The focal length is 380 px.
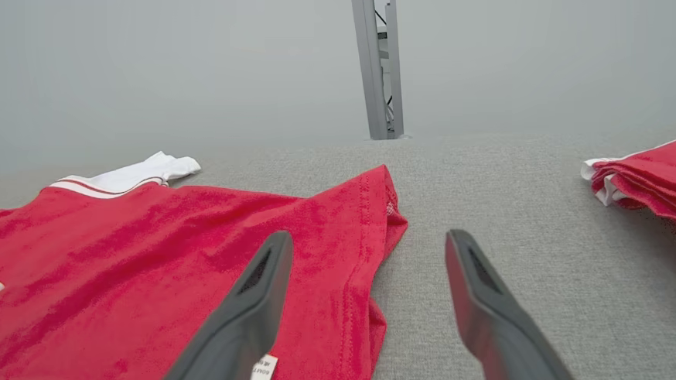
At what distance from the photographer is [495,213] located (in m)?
0.28

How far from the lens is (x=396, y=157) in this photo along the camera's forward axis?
39.0 cm

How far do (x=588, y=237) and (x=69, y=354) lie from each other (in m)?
0.33

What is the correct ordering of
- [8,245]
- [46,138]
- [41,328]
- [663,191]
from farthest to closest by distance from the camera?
1. [46,138]
2. [8,245]
3. [41,328]
4. [663,191]

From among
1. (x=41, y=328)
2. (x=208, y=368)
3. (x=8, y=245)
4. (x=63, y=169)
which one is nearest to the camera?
(x=208, y=368)

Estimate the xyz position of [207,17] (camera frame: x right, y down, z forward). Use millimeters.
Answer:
(-228, -303, 693)

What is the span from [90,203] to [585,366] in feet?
1.37

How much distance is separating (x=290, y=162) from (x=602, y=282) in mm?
303

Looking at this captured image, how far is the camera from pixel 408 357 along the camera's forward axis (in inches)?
7.38

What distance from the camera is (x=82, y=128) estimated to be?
0.86m

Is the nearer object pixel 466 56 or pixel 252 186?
pixel 252 186

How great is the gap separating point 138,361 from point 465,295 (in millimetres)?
198

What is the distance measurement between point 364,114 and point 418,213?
1.566 feet

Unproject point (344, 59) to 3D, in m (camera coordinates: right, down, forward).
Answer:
(0.012, -0.234, 0.693)

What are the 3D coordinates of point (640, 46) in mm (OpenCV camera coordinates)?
(495, -236, 593)

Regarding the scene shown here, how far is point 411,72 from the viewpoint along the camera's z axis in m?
0.69

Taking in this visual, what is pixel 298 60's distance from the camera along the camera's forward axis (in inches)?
27.86

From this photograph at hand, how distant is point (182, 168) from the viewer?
422 mm

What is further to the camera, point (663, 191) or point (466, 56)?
point (466, 56)

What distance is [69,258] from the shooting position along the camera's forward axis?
292mm

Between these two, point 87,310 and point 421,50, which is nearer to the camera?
point 87,310

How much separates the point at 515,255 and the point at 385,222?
0.281 ft

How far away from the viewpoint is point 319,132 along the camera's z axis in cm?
77.2
